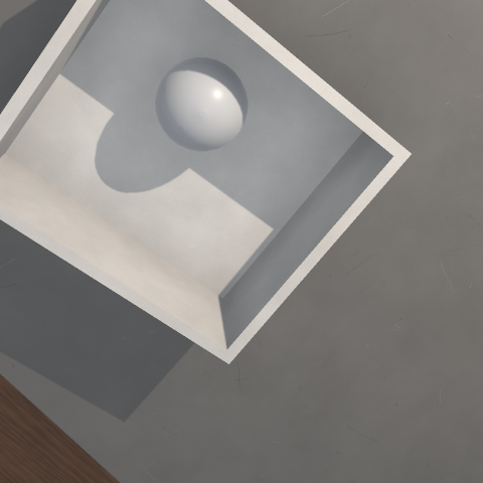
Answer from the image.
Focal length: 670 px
Taken left-right from the claw, the bin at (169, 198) is located 63 mm left.
The forward offset of the ball from the gripper's fingertips along the gripper's pointing direction is 294 mm.
Seen from the gripper's frame, the fingertips reach the spot at (239, 15) by moving 11 mm left, 54 mm up and 278 mm forward.
Relative to my fingers, the ball is on my left.
The side offset from the fingertips to the spot at (51, 189) works out to 138 mm left.
